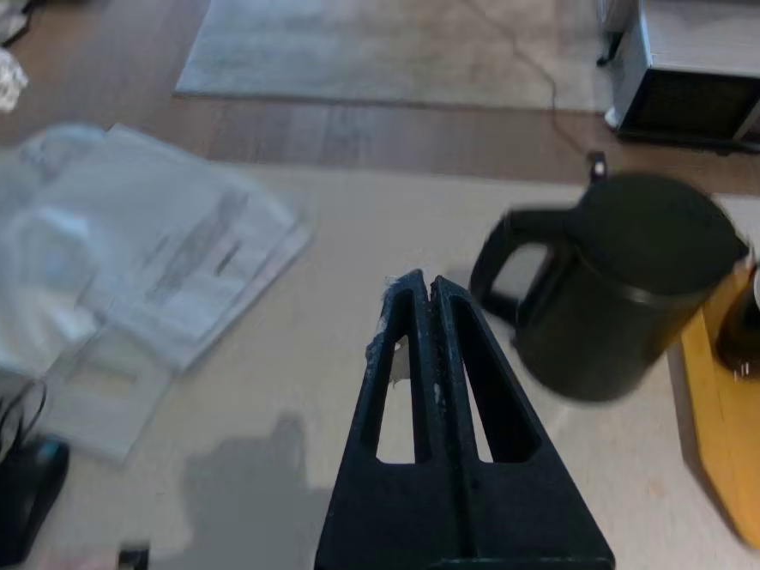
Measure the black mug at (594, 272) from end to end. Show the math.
True size ≈ 20.3 cm
Edge pixels: (521, 358), (673, 180)
Apparent size = √((673 − 521)² + (358 − 180)²) = 234 px
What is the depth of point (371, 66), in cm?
203.7
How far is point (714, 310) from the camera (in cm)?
54.6
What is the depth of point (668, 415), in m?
0.53
